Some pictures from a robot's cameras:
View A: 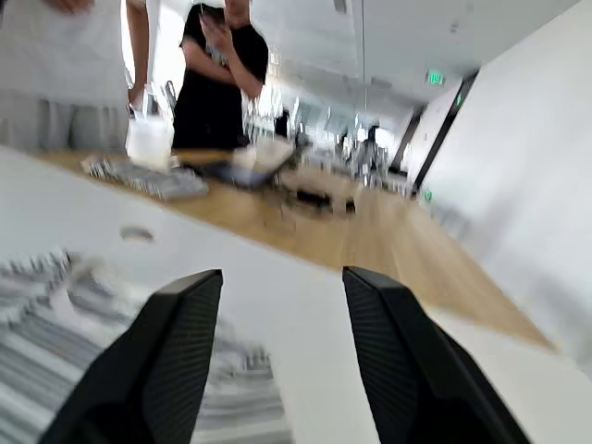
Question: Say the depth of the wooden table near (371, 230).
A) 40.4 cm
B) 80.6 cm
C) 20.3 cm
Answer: B) 80.6 cm

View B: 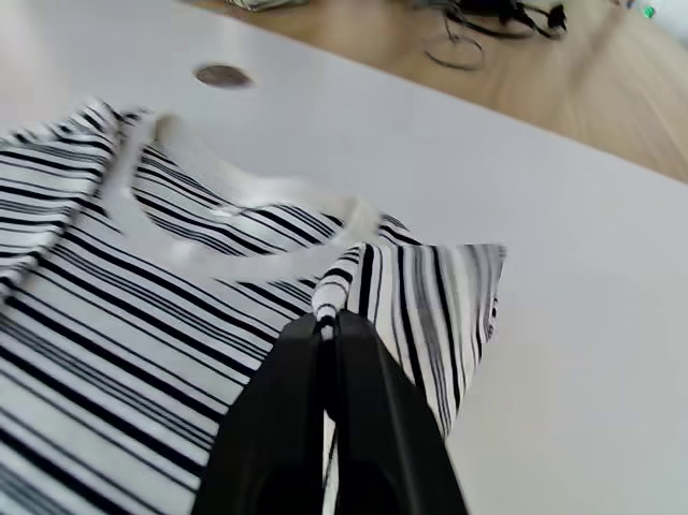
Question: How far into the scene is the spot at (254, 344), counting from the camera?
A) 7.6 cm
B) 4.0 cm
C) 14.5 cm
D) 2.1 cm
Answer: C) 14.5 cm

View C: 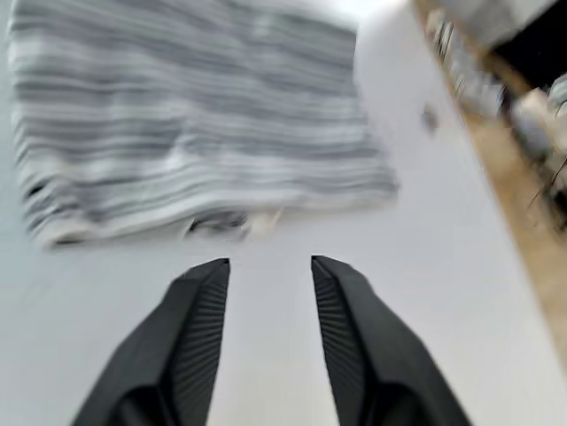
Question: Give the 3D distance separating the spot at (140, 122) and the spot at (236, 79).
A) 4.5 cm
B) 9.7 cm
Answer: B) 9.7 cm

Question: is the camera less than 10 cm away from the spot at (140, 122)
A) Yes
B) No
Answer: B) No

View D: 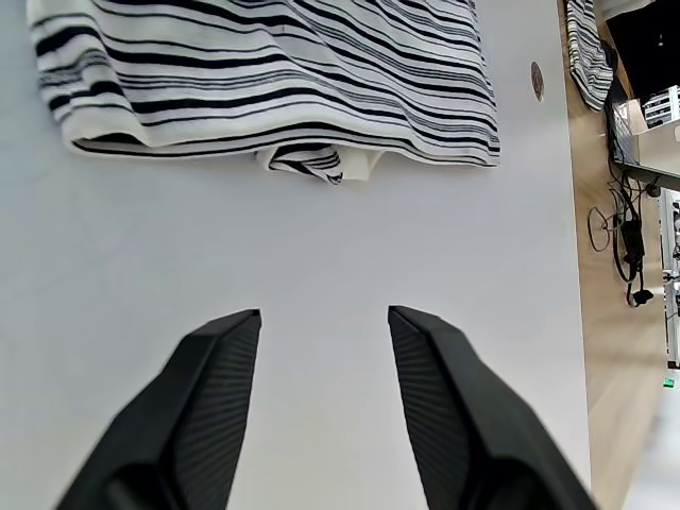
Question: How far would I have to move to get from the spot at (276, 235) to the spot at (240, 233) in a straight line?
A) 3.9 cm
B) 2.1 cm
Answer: B) 2.1 cm

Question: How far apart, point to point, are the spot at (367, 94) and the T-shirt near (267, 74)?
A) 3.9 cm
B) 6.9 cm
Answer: B) 6.9 cm

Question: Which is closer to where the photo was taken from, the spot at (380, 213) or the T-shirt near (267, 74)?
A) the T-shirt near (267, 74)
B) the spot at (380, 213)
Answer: A) the T-shirt near (267, 74)

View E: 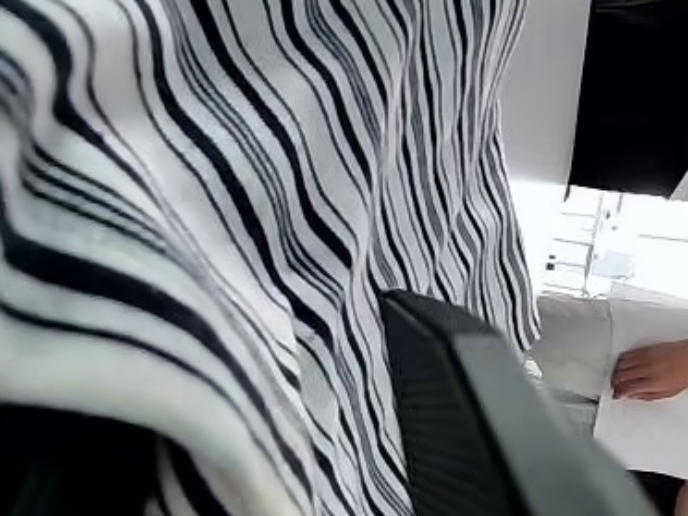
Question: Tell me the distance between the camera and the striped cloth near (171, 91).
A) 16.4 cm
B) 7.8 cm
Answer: B) 7.8 cm

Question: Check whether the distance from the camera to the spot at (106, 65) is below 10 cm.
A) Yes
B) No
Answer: A) Yes

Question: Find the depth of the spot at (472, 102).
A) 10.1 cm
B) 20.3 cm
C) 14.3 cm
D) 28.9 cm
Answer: B) 20.3 cm

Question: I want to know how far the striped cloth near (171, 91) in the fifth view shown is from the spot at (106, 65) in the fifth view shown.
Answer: 1.1 cm

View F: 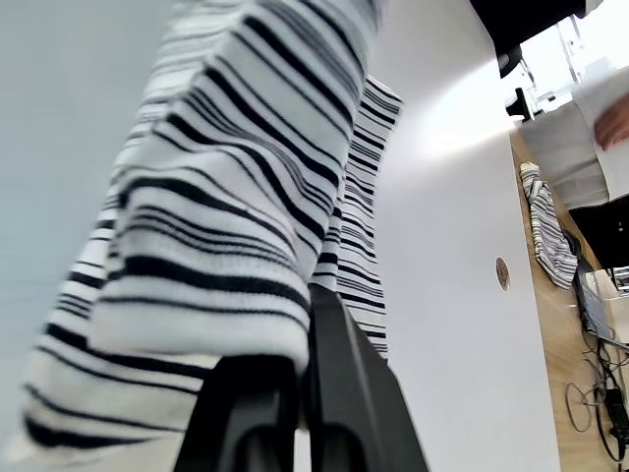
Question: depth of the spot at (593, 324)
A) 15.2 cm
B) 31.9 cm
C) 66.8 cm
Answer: C) 66.8 cm

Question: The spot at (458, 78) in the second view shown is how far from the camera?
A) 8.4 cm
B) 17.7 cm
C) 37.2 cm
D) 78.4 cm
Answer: C) 37.2 cm

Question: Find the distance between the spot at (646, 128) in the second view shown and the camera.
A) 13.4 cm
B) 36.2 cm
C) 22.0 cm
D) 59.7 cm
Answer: B) 36.2 cm

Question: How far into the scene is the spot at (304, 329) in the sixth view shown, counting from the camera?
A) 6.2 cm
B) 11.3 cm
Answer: A) 6.2 cm

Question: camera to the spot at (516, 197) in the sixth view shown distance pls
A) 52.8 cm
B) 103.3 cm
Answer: A) 52.8 cm

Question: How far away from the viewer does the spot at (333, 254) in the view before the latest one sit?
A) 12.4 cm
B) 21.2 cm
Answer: A) 12.4 cm

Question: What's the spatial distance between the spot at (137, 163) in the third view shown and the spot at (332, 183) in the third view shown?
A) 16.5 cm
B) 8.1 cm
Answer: A) 16.5 cm

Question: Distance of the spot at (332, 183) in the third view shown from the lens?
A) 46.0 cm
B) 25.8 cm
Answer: B) 25.8 cm

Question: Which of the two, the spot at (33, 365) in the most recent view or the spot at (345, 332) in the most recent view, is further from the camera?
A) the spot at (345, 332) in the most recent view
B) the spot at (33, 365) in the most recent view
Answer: B) the spot at (33, 365) in the most recent view

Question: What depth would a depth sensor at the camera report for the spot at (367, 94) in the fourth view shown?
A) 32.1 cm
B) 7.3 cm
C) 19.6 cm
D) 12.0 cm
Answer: C) 19.6 cm

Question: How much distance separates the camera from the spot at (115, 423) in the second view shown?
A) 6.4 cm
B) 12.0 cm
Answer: B) 12.0 cm

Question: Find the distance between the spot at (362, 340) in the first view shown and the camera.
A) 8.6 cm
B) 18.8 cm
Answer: A) 8.6 cm

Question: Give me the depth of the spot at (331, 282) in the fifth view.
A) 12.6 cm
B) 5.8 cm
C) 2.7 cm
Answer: A) 12.6 cm

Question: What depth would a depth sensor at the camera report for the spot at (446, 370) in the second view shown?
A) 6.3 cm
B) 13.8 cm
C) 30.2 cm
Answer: B) 13.8 cm

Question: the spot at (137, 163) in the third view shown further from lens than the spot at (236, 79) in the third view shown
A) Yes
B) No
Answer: B) No

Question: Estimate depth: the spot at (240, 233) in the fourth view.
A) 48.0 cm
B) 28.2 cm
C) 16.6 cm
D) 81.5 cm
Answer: C) 16.6 cm

